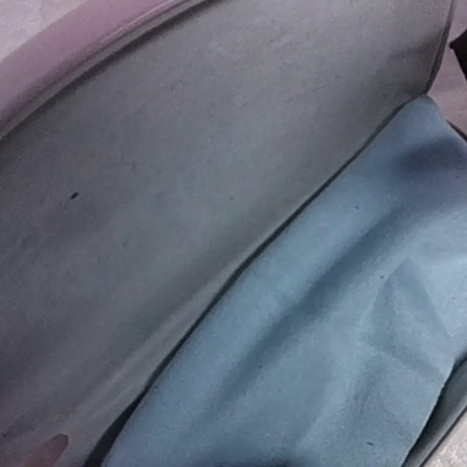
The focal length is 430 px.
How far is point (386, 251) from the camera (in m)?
0.109
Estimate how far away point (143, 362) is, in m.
0.101
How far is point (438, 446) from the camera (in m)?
0.117
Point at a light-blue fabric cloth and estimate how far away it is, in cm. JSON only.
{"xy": [306, 385], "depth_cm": 10.1}
